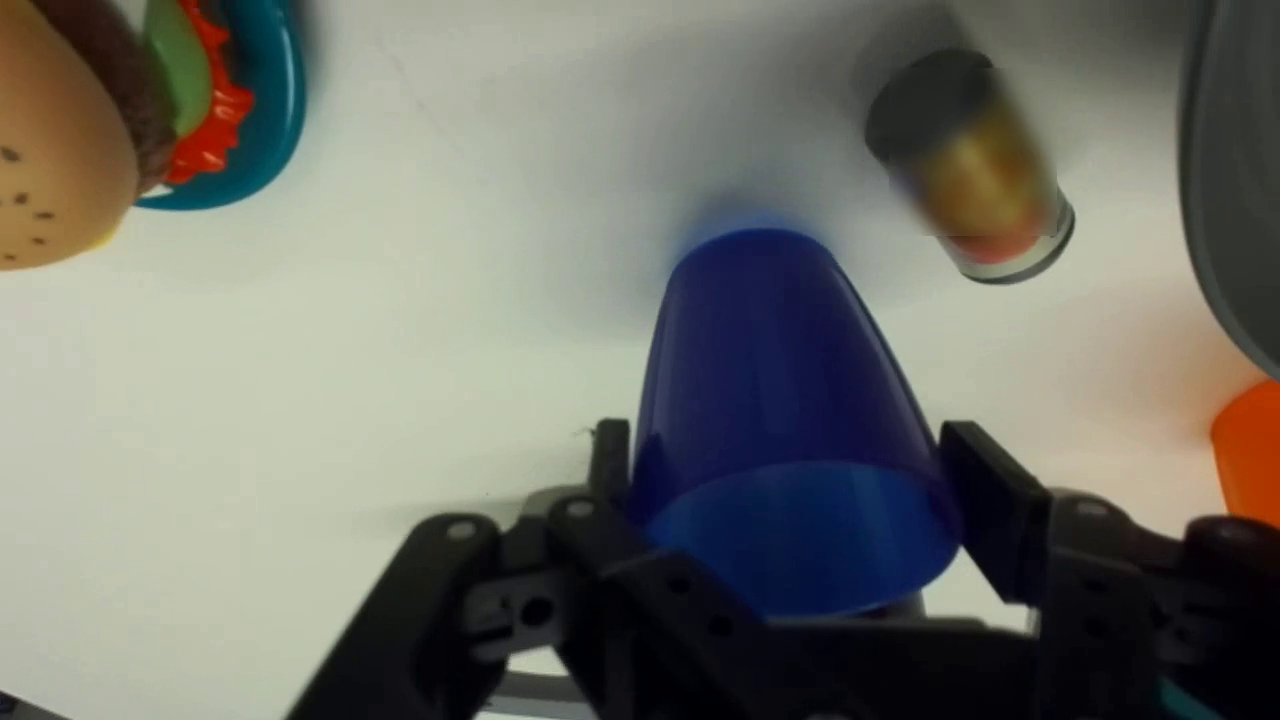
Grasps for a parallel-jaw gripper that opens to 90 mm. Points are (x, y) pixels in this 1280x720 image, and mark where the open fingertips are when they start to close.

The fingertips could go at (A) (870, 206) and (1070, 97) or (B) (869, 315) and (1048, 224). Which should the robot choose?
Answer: A

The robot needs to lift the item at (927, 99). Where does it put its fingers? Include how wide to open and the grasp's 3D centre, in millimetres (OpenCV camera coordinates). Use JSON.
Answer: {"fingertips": [[869, 213], [1077, 90]], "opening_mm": 50, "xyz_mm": [75, -48, 171]}

